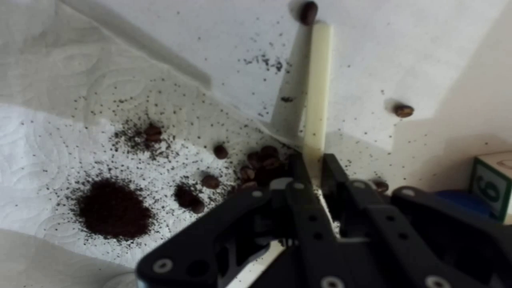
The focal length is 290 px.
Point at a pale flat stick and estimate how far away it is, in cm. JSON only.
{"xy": [318, 88], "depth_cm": 15.6}
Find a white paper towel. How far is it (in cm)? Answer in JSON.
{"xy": [24, 136], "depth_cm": 16.5}
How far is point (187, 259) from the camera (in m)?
0.086
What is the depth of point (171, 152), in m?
0.172
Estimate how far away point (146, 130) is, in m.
0.164
